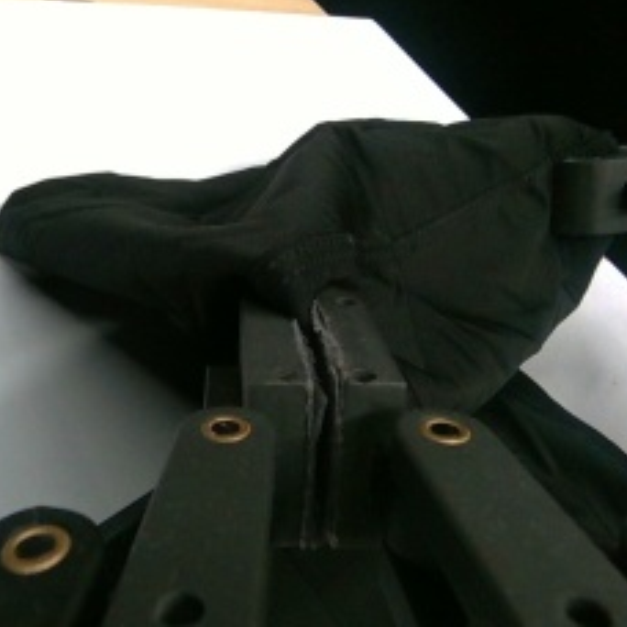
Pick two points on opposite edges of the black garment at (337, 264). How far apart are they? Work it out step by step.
True size ≈ 18.8 cm
Edge pixels: (34, 264), (595, 264)
Size in the image = 595 − 34 = 561 px
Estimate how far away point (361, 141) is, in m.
0.176
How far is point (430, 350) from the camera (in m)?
0.166
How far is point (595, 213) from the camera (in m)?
0.194
